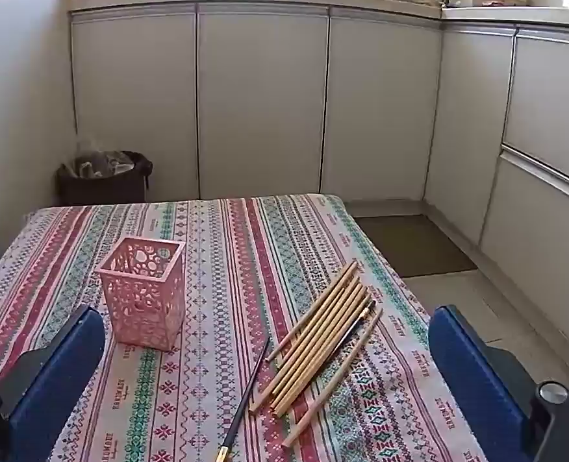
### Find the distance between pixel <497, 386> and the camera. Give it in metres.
~0.076 m.

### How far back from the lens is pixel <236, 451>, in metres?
~0.308 m.

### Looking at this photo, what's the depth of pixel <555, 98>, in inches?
~28.8 in.

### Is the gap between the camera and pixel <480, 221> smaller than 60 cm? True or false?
False.

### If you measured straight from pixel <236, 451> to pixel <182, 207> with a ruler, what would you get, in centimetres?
~50.3 cm.

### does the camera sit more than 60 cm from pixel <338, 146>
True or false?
True.

